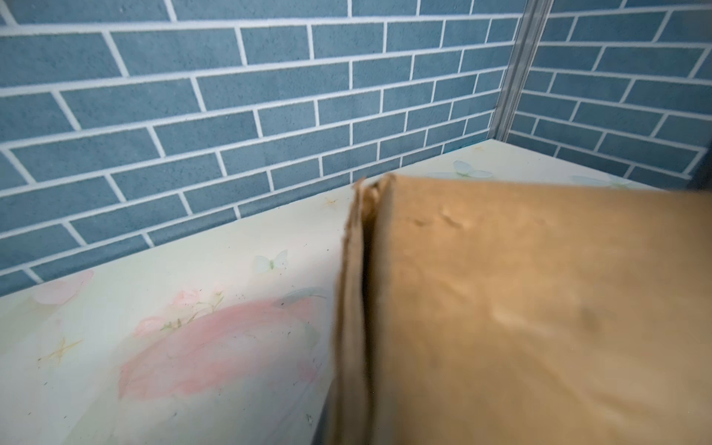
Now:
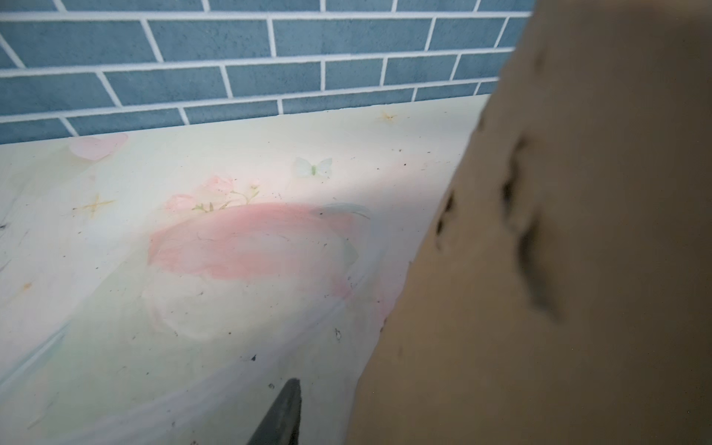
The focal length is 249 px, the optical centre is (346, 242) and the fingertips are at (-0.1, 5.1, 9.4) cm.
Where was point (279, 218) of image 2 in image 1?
[244, 318]
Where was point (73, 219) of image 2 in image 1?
[39, 370]
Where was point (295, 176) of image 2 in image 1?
[255, 274]
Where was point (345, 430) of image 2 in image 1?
out of view
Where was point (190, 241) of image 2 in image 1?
[160, 363]
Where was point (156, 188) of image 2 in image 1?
[124, 317]
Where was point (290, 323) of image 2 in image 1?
[264, 421]
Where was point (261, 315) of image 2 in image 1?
[235, 421]
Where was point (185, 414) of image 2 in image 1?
out of view
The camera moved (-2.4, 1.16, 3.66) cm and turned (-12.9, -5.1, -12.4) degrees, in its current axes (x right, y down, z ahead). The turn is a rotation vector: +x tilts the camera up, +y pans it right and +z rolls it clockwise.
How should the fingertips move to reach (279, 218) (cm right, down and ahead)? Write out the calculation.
In image 1: (244, 318)
Lens distortion: small, but non-square pixels can throw off triangulation
Depth by eye ≈ 22.4 cm
Right of the camera ≈ -6.0 cm
Down from the camera ≈ -2.0 cm
From the fingertips = (right, down, depth) − fingertips = (-6.0, -2.0, 22.4) − (-0.1, 5.1, 9.4) = (-5.9, -7.1, 13.0) cm
Between the fingers? no
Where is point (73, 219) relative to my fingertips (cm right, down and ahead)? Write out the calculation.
In image 1: (39, 370)
Lens distortion: small, but non-square pixels can throw off triangulation
Depth by eye ≈ 21.1 cm
Right of the camera = (x − centre x) × depth / focal length = (73 − 346) × 21.1 / 249 = -23.1 cm
Down from the camera = (y − centre y) × depth / focal length = (219 − 242) × 21.1 / 249 = -1.9 cm
From the fingertips = (right, down, depth) − fingertips = (-23.1, -1.9, 21.1) − (-0.1, 5.1, 9.4) = (-23.0, -7.0, 11.7) cm
Between the fingers? no
